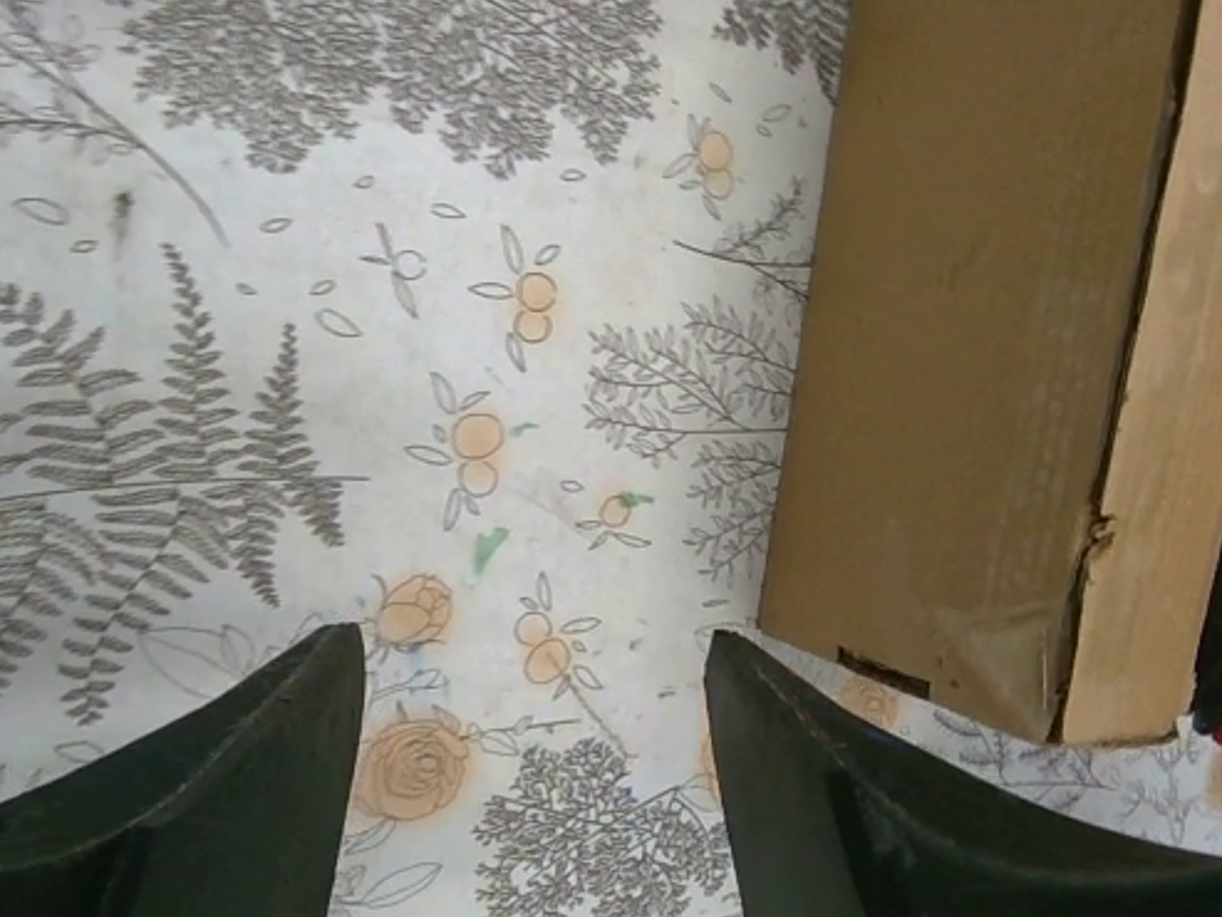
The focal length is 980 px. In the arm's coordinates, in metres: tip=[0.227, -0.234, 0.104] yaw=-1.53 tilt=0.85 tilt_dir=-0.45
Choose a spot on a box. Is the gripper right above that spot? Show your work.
Box: pixel (1072, 127)
Going straight down, the gripper lands at: (361, 567)
Offset right in the image ~ 0.121 m
Offset up in the image ~ 0.093 m
Image right, in the arm's axes = (cos(yaw), sin(yaw)) = (cos(-1.53), sin(-1.53)) = (0.041, -0.999)
Image up, in the arm's axes = (-sin(yaw), cos(yaw)) = (0.999, 0.041)
Move = offset right * image right + offset up * image up = 0.121 * (0.041, -0.999) + 0.093 * (0.999, 0.041) = (0.098, -0.117) m
Goal = tip + move = (0.227, -0.234) + (0.098, -0.117) = (0.325, -0.351) m
Distance to move = sqrt(0.098**2 + (-0.117)**2) = 0.153 m
Lined up (within 0.02 m)? 0.153 >= 0.02, so no
